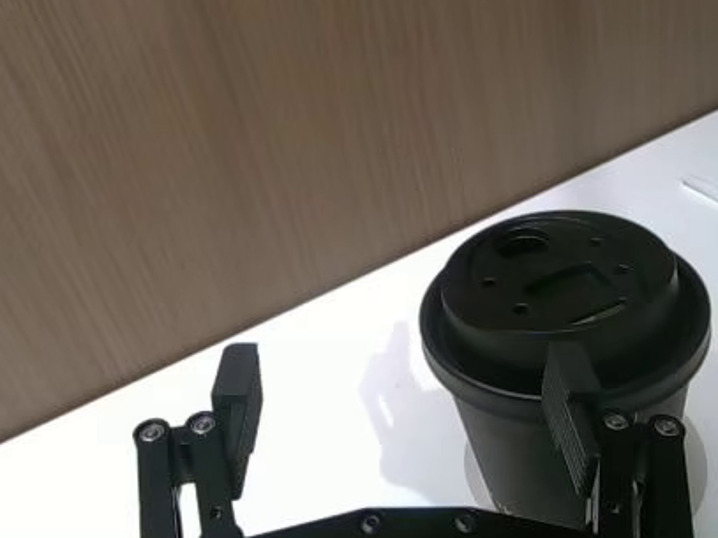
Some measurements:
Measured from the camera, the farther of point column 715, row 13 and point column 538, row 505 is point column 715, row 13.
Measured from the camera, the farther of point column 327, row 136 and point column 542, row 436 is point column 327, row 136.
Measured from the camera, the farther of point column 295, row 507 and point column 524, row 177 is point column 524, row 177.
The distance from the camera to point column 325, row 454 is 12.6 inches.
